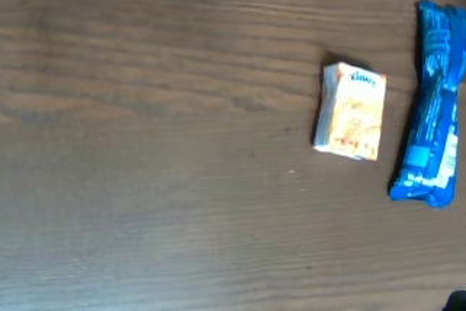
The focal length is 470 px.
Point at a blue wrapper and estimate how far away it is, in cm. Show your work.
Pixel: (426, 183)
Edges: (421, 199), (450, 7)
Apparent size = √((450 − 421)² + (199 − 7)²) = 194 px
Real size ≈ 19.0 cm
Distance = focal length × real size / apparent size = 470 × 19.0 / 194 = 46.0 cm
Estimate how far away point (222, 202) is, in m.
0.39
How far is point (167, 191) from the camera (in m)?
0.37
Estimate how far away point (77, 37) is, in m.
0.36
